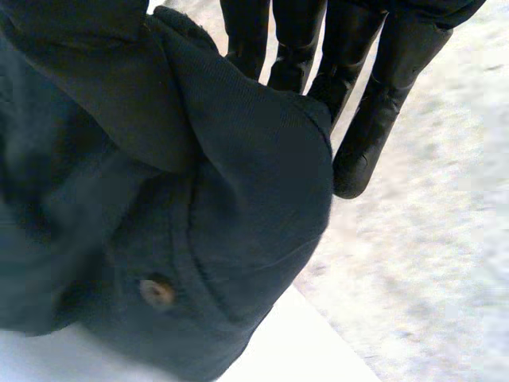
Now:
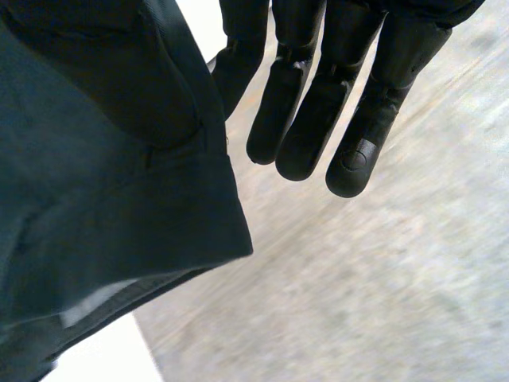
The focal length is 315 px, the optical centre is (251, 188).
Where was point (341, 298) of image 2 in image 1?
[418, 137]
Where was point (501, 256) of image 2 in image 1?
out of view
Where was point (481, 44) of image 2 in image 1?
out of view
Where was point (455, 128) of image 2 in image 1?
out of view
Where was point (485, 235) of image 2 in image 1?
out of view
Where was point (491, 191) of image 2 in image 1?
out of view
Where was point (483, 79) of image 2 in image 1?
out of view
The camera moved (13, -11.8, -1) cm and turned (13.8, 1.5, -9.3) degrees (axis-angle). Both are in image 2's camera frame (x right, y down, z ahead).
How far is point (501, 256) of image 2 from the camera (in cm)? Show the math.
Same point in image 1: out of view, so can't triangulate
Depth ~ 54.8 cm
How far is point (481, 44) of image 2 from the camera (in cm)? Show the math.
Same point in image 1: out of view, so can't triangulate
Depth ~ 65.9 cm
